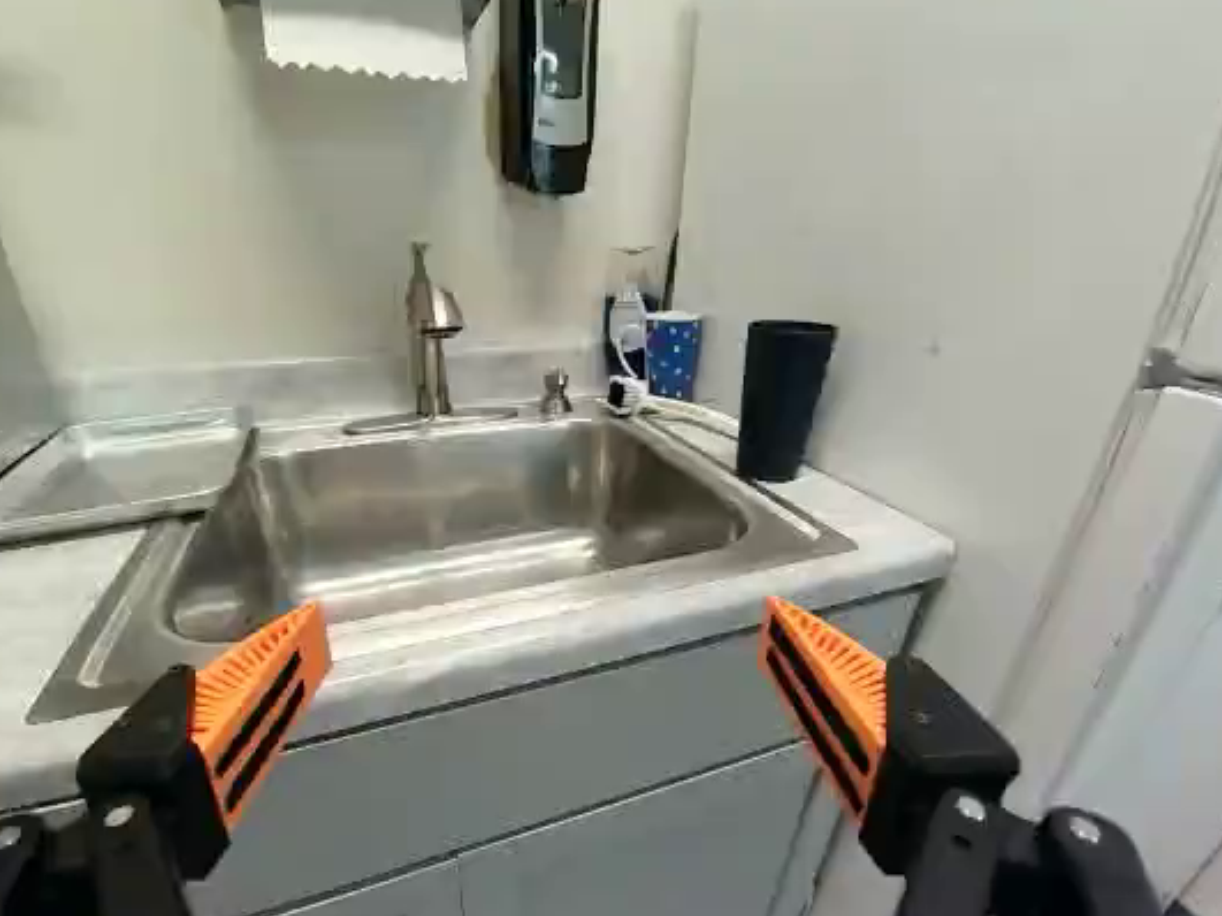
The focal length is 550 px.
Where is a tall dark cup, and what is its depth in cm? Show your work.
Pixel: (781, 397)
Edges: (743, 397), (818, 405)
Span in pixels = sqrt((818 - 743)**2 + (405 - 397)**2) = 75 px
True span ~ 7.9 cm
Depth = focal length * true span / span in pixels = 550 * 7.9 / 75 = 57.9 cm
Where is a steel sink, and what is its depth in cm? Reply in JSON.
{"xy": [475, 516], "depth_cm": 84.3}
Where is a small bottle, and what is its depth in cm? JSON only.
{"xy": [627, 295], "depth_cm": 88.4}
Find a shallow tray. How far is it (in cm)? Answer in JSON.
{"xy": [104, 475], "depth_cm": 67.5}
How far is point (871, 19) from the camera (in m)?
0.523
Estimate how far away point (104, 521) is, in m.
0.536
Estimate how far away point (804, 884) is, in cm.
60.4
